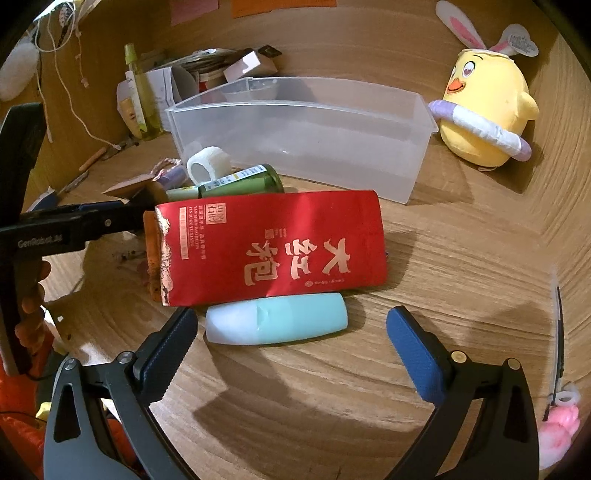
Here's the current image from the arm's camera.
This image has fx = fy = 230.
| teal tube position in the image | (277, 325) |
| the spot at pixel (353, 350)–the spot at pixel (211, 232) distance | 0.092 m. |
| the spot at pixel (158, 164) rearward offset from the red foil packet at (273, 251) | 0.143 m. |
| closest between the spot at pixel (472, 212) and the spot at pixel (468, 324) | The spot at pixel (468, 324). |
